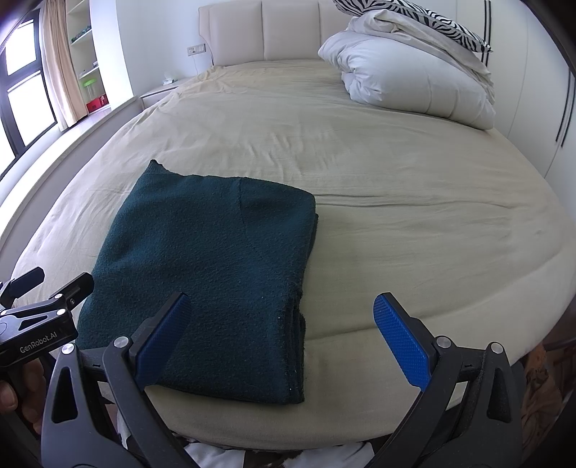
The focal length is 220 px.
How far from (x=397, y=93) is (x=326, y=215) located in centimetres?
54.6

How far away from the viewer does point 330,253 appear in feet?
0.711

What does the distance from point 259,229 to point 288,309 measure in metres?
0.091

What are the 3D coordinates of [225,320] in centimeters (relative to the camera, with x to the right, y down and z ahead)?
(-4.5, 6.9, 16.1)

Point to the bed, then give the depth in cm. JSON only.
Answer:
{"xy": [378, 187], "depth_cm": 28.1}

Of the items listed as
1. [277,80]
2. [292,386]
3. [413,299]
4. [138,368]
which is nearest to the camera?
[138,368]

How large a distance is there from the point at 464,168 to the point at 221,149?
0.487 meters

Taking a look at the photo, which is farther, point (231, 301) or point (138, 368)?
point (231, 301)

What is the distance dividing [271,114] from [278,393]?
509 mm

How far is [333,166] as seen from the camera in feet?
1.027

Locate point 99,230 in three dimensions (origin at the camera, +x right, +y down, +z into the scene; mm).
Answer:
(-255, -2, 230)

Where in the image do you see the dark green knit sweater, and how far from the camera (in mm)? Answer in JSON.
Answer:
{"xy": [212, 266], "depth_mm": 194}

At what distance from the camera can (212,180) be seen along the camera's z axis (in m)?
0.270

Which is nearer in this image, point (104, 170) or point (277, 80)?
point (104, 170)

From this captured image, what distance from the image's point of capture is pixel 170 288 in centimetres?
17.4

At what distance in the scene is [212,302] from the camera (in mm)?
171

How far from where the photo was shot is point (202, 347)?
0.476 ft

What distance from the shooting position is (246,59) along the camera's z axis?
1307mm

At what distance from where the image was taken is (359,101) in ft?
1.856
